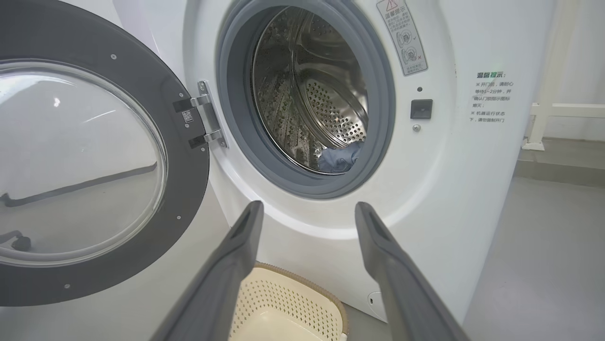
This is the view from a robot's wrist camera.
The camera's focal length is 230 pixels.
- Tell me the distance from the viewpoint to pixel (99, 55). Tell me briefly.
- The distance between the lens and pixel (99, 55) is 35.8 centimeters.
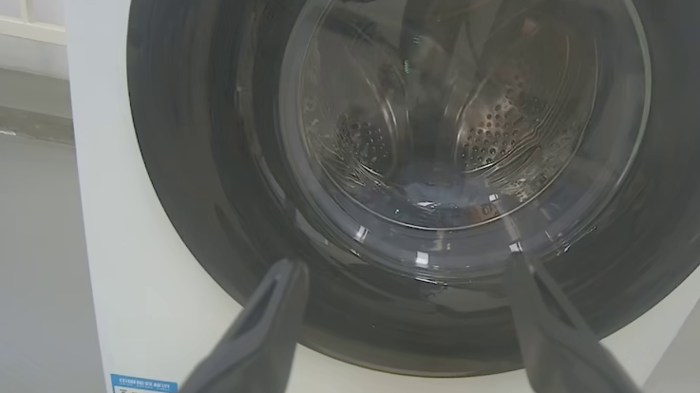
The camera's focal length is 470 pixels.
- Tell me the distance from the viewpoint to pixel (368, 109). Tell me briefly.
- The distance between the lens and pixel (368, 109) is 39.8 centimeters.
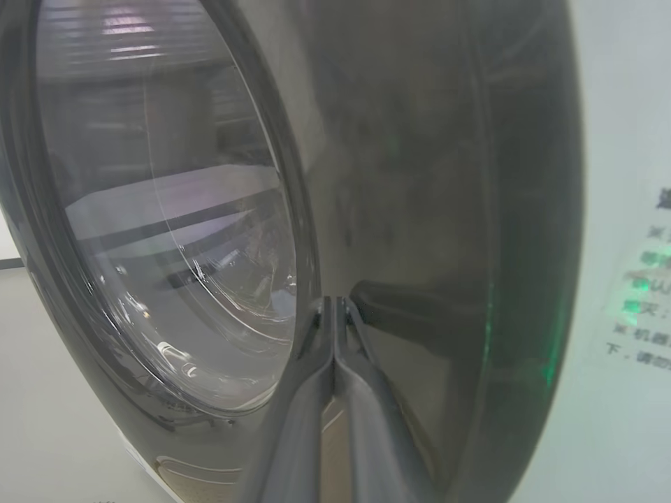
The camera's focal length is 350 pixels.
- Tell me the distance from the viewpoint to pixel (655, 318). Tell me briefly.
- The distance between the lens and pixel (655, 318) is 8.8 centimeters.
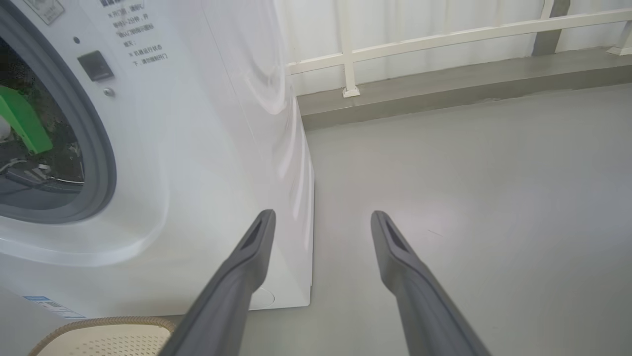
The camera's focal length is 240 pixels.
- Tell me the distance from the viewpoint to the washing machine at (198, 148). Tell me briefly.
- The distance between the lens and the washing machine at (198, 148) is 23.6 centimeters.
